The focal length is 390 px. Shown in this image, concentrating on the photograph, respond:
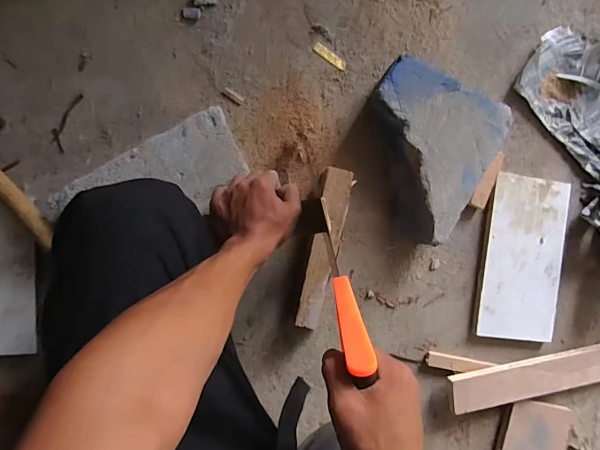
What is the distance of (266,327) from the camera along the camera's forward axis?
2.011ft

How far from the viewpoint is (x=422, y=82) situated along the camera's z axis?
555 mm

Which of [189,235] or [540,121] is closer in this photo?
[189,235]

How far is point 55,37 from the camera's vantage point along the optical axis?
0.569 m

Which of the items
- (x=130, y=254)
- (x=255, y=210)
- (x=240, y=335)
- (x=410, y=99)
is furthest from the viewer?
(x=240, y=335)

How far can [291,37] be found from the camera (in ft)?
1.983

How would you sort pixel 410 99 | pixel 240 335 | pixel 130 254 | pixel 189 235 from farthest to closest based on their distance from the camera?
pixel 240 335
pixel 410 99
pixel 189 235
pixel 130 254

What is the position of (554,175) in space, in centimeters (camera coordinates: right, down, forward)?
(44.3, -8.7, 65.4)

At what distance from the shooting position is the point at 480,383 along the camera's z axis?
0.600 meters

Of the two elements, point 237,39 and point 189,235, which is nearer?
point 189,235

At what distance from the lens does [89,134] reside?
576 mm

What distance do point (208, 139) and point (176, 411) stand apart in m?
0.376

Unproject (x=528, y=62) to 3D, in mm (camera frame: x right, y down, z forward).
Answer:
(373, -265, 616)

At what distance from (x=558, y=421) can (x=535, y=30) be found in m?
0.671

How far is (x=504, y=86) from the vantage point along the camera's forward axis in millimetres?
641

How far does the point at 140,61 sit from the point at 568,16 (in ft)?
2.340

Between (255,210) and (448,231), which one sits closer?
(255,210)

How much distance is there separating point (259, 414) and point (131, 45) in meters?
0.537

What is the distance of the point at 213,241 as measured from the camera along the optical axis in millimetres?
463

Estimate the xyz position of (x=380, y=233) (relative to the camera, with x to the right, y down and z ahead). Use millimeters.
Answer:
(132, 14, 626)

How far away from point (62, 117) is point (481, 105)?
2.004 feet

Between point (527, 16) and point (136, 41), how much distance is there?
63.5 cm

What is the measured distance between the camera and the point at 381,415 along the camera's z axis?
0.917 feet
